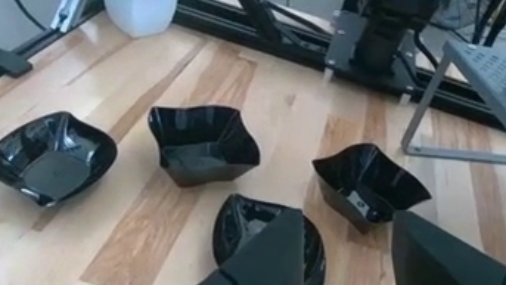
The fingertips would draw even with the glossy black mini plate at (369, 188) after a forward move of 32.0 centimeters.
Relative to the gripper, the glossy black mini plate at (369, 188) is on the right.
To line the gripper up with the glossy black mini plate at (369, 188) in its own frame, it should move 5.2 centimeters to the right and 14.5 centimeters down.
